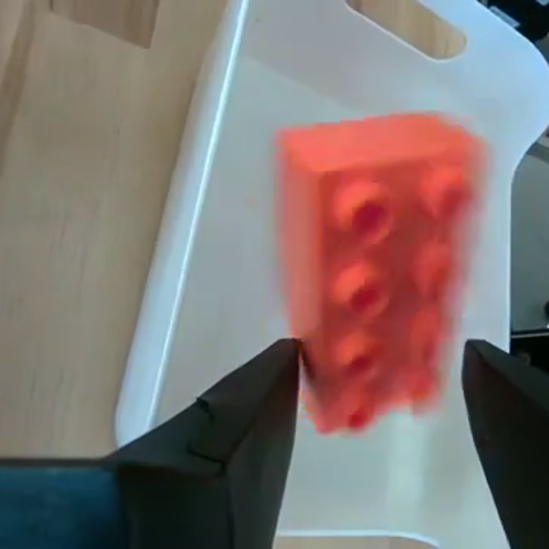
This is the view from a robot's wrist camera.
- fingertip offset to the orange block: 4 millimeters left, 40 millimeters up and 4 millimeters back
